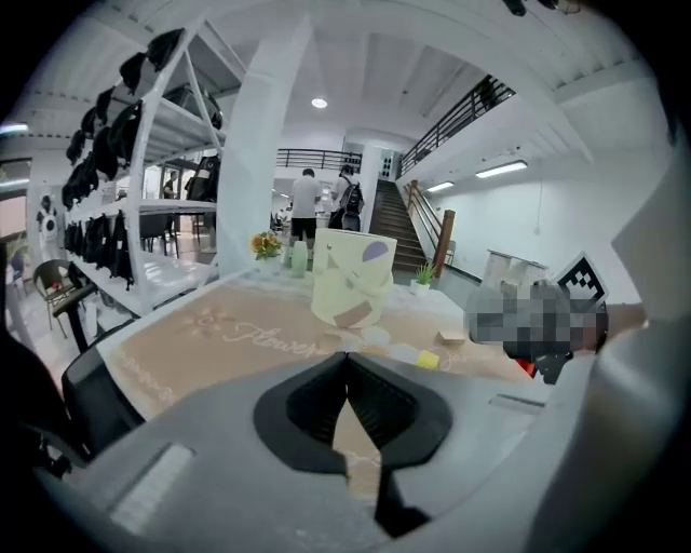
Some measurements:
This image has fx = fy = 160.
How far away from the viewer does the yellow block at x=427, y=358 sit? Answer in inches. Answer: 8.6in.
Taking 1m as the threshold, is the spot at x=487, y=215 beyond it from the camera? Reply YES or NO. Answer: YES.
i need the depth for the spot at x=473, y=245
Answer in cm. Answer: 313.2cm.
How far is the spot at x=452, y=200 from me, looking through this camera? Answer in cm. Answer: 381.3cm.
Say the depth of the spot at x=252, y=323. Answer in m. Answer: 0.283m.
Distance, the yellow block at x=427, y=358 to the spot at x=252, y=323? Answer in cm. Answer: 31.3cm.
